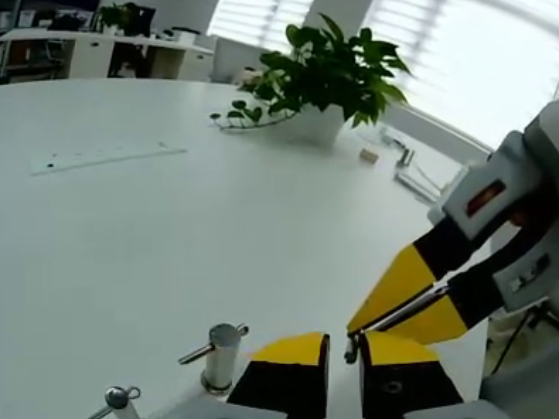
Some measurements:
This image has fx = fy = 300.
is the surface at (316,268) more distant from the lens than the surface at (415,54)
No
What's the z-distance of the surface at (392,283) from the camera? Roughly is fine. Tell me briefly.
The surface at (392,283) sits about 0.12m away.
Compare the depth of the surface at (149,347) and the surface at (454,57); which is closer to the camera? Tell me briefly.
The nearer one is the surface at (149,347).
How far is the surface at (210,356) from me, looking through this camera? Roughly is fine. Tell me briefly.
Looks like 0.17m.
